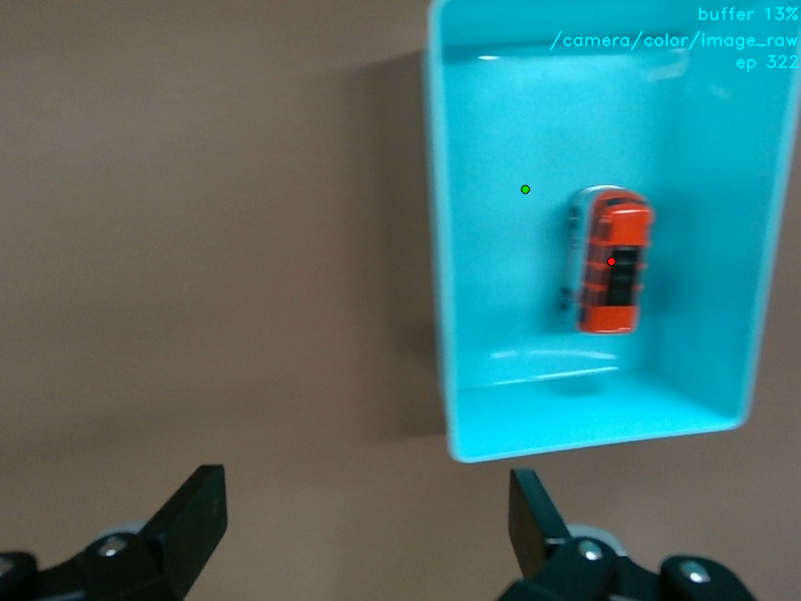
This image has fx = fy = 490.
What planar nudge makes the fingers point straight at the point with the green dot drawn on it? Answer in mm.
Right 118 millimeters; up 127 millimeters.

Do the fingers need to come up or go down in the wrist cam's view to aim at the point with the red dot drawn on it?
Up.

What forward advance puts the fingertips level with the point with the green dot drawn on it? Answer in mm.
269 millimeters.

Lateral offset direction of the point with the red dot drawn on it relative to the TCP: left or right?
Right.

